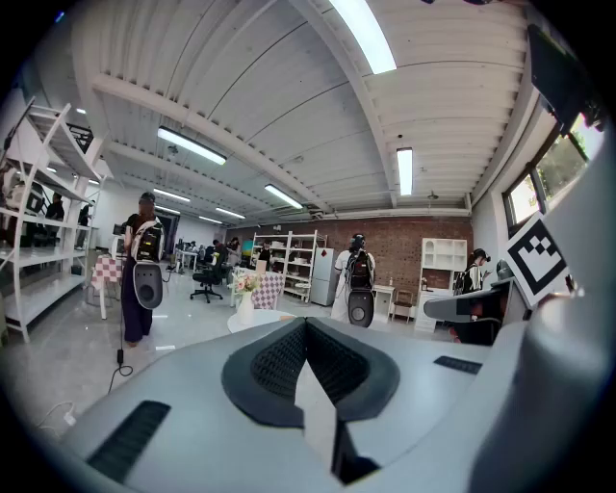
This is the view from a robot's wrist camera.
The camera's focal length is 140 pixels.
I need to know if the point at (391, 225) is closer than 20 feet to the camera. Yes or no? yes
Which is the closer of the two, the point at (244, 129) or the point at (295, 261)? The point at (244, 129) is nearer.
Give the depth of the point at (227, 267) relative to the camera. Answer in feet. 11.6 feet.
Depth reading at the point at (319, 189) (feet)? Depth: 10.9 feet.
please estimate depth for the point at (170, 225)
Answer in feet. 15.4 feet or so.
